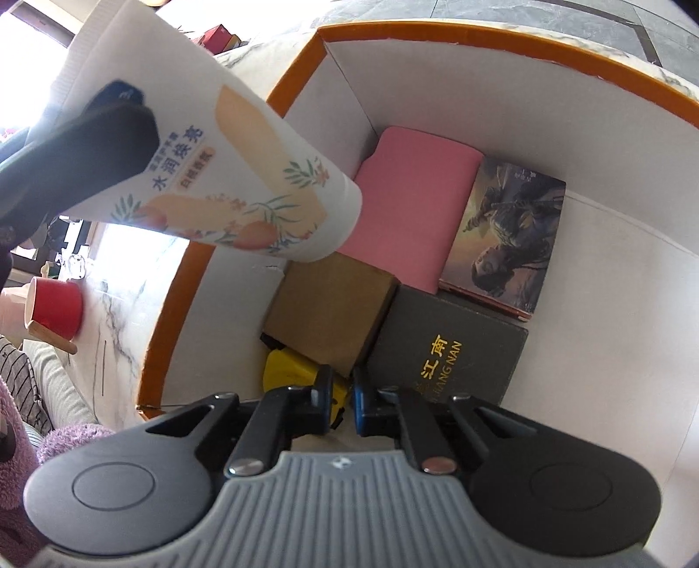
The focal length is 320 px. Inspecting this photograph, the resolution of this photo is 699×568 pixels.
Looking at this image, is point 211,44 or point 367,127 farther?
point 211,44

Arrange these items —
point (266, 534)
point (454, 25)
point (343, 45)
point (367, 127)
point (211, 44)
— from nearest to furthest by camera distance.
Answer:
point (266, 534) < point (454, 25) < point (343, 45) < point (367, 127) < point (211, 44)

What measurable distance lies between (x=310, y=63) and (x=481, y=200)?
12.2 cm

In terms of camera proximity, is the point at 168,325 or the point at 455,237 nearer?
the point at 168,325

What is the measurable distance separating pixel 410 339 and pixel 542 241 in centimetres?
9.3

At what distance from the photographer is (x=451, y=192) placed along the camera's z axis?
180mm

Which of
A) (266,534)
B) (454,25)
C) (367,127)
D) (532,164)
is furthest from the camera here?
(367,127)

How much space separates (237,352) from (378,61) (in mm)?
173

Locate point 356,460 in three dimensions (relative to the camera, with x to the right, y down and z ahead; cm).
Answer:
(0.2, 3.2, 5.8)

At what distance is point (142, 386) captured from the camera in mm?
124

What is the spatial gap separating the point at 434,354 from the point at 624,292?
124 millimetres

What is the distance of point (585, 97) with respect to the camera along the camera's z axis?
0.094 metres

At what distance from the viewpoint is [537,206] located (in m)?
0.159

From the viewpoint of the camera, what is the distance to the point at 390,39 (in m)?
0.120

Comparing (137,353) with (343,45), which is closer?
(343,45)

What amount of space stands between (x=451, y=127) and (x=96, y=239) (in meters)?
0.490

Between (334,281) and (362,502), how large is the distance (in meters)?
0.137

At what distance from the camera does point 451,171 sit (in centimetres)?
18.2

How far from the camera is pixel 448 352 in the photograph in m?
0.157

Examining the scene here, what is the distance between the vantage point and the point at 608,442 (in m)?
0.128

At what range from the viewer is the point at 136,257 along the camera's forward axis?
32.0 cm

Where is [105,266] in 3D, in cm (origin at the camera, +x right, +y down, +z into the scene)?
(-32.0, -3.9, 35.3)

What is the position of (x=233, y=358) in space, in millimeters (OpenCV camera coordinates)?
(-60, 35, 169)
